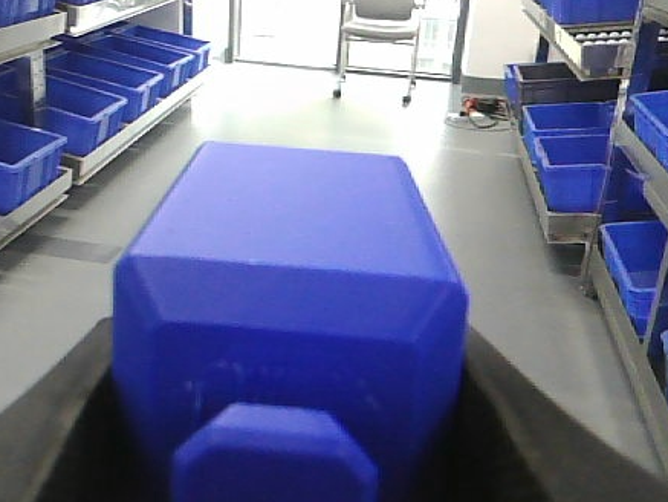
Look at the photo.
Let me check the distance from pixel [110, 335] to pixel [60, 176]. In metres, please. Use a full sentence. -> The actual distance between pixel [110, 335] and pixel [60, 176] is close to 2.571 metres.
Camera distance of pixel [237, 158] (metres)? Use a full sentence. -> Relative to the camera, pixel [237, 158] sits at a depth of 0.144 metres.
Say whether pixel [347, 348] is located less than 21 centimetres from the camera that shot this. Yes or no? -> Yes.
